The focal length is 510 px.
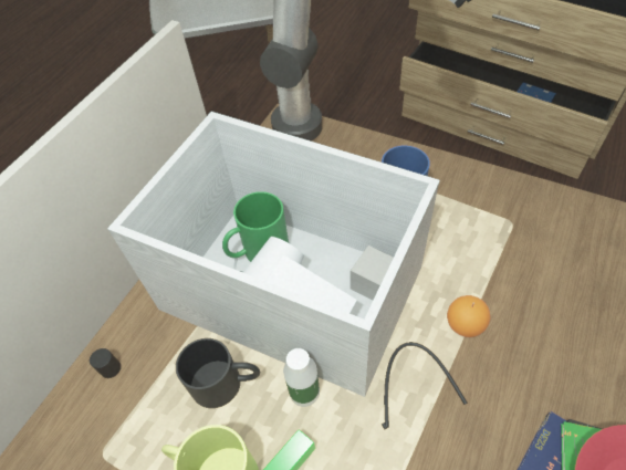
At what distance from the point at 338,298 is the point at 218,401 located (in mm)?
235

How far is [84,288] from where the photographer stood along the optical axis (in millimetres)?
1138

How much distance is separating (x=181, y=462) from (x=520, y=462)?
461 millimetres

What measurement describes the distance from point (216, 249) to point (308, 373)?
35.1 centimetres

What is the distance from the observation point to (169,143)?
4.130 ft

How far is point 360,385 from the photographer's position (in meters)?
0.73

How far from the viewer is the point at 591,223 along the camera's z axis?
930 mm

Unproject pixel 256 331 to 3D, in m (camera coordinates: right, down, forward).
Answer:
(-0.084, 0.142, 0.746)

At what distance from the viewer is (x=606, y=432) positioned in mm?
587

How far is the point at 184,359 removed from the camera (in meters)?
0.74

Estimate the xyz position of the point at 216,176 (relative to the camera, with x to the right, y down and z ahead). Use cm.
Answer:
(-16.5, -9.9, 88.9)

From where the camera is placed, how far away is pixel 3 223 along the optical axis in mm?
910

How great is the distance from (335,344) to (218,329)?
0.24 m

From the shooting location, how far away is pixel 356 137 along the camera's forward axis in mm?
1109

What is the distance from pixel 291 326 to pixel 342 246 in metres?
0.29

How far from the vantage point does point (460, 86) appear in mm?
1758

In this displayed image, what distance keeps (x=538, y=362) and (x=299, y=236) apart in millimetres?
462

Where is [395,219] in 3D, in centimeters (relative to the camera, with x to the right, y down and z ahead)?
(13.2, -2.4, 81.0)
